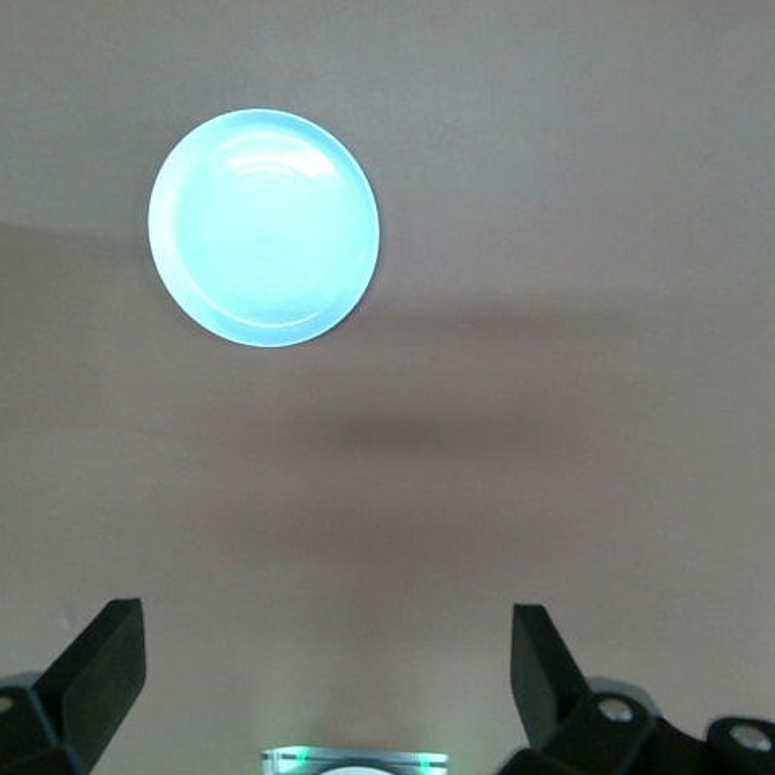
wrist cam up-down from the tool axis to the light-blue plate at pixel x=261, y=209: Up 16.6 centimetres.
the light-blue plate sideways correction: Left 7.8 centimetres.
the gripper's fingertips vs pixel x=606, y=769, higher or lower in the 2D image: Higher.
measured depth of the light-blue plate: 51.0 centimetres.
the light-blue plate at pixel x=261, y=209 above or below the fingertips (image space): Above.
